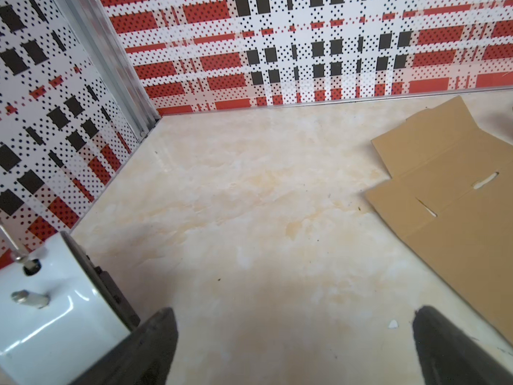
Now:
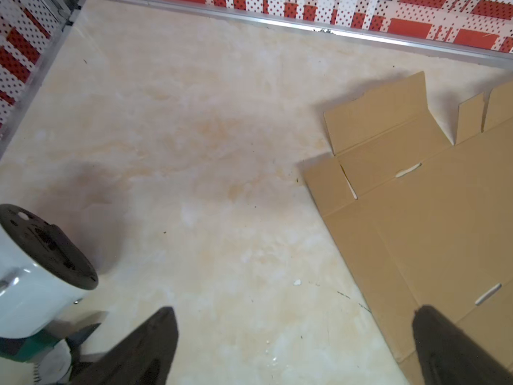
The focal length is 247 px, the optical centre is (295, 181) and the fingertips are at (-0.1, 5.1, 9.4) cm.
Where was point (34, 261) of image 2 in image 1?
[83, 272]
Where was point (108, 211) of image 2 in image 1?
[160, 265]
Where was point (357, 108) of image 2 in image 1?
[404, 132]
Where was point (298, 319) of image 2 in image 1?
[411, 381]
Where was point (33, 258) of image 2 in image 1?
[84, 269]
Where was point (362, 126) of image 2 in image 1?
[414, 149]
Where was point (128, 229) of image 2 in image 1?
[179, 280]
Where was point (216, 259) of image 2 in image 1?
[279, 304]
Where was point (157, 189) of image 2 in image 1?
[211, 237]
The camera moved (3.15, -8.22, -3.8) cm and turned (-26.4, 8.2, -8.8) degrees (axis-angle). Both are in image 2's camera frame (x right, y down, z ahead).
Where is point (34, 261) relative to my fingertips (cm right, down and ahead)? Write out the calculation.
Match in image 1: (83, 272)
Lens distortion: small
With the camera's turn undone = (83, 272) rotated by (26.4, -8.2, 8.8) degrees = (17, 119)
Shift in y = 119 - 261 = -142 px
Pixels from centre = 119 - 181 = -62 px
Depth = (focal length * move down - pixels from centre * move ahead) / shift = (247 * (-8.22) - (-62) * (-3.8)) / (-142) = (-2030.34 - 235.6) / (-142) = -2265.94 / (-142) = 16.0 cm
Right of the camera ≈ -17.1 cm
Down from the camera ≈ 4.8 cm
From the fingertips = (right, down, depth) - fingertips = (-17.1, 4.8, 16.0) - (-0.1, 5.1, 9.4) = (-17.0, -0.3, 6.6) cm
Is that point where the fingertips would close? no
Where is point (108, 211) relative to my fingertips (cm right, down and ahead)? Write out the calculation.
Match in image 1: (160, 265)
Lens distortion: small
With the camera's turn undone = (160, 265) rotated by (26.4, -8.2, 8.8) degrees = (111, 125)
Shift in y = 125 - 211 = -86 px
Pixels from centre = 125 - 181 = -56 px
Depth = (focal length * move down - pixels from centre * move ahead) / shift = (247 * (-8.22) - (-56) * (-3.8)) / (-86) = (-2030.34 - 212.8) / (-86) = -2243.14 / (-86) = 26.1 cm
Right of the camera ≈ -19.9 cm
Down from the camera ≈ 2.9 cm
From the fingertips = (right, down, depth) - fingertips = (-19.9, 2.9, 26.1) - (-0.1, 5.1, 9.4) = (-19.8, -2.2, 16.7) cm
Is that point where the fingertips would close? no
